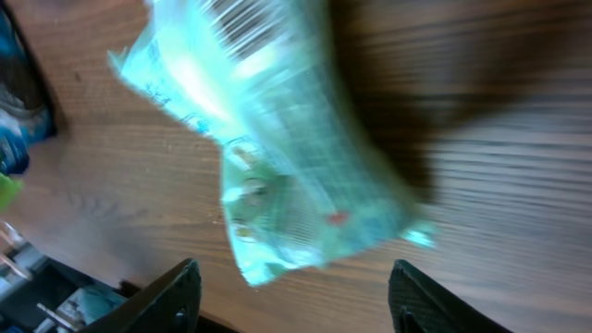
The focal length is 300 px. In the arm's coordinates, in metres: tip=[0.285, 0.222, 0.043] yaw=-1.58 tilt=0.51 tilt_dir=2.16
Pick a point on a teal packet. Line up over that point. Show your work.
Teal packet: pixel (288, 158)
Where the gripper would land: (312, 236)
Gap right in the picture ≈ -0.012 m
Gap up in the picture ≈ 0.026 m
Picture right, in the arm's axes = (cos(yaw), sin(yaw)) = (cos(-1.58), sin(-1.58)) = (-0.009, -1.000)
Picture up, in the arm's axes = (-sin(yaw), cos(yaw)) = (1.000, -0.009)
Move = gap right × picture right + gap up × picture up = -0.012 × (-0.009, -1.000) + 0.026 × (1.000, -0.009) = (0.026, 0.012) m
New position = tip + move = (0.285, 0.222) + (0.026, 0.012) = (0.311, 0.234) m
Distance to move = √(0.026² + 0.012²) = 0.029 m
Already lined up (within 0.02 m)? 0.029 ≥ 0.02, so no
